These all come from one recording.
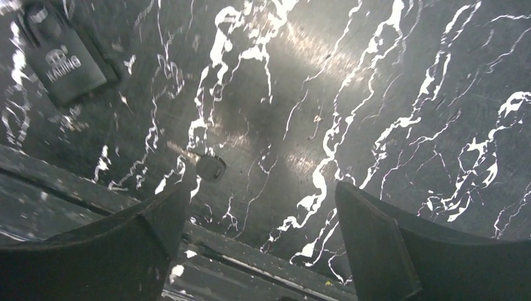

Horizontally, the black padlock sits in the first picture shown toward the left.
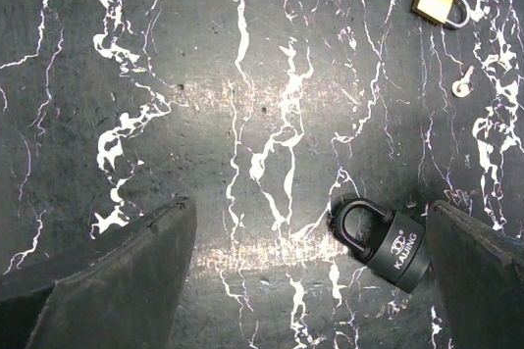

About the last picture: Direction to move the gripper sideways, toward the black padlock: right.
